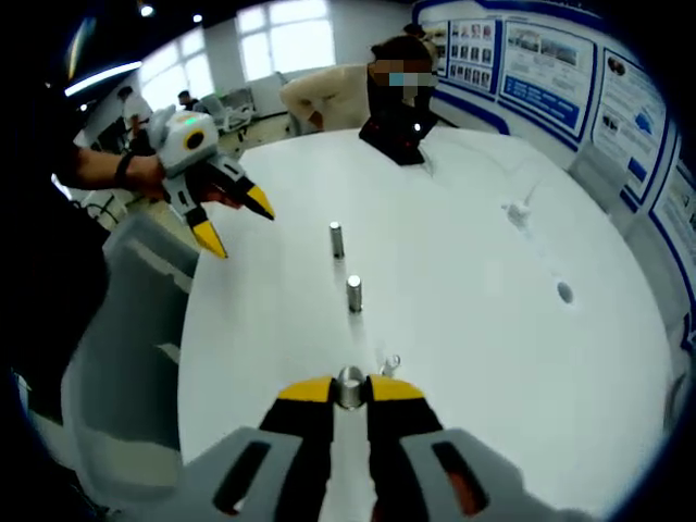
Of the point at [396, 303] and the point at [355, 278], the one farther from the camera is the point at [396, 303].
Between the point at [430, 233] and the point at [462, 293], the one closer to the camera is the point at [462, 293].
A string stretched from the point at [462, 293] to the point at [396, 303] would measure 9.2 cm.
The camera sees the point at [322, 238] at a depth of 34.2 cm.
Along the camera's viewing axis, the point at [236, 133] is 317.9 cm out.
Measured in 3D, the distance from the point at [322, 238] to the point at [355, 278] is 13.8 cm.
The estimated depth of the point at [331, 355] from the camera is 23.6 cm.
